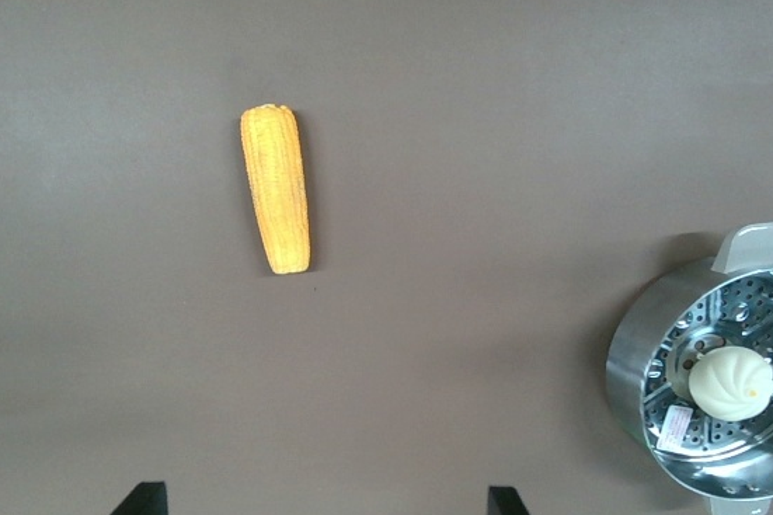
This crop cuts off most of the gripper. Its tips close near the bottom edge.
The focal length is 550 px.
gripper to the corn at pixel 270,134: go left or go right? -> left
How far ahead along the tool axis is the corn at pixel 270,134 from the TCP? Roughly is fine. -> 34 centimeters
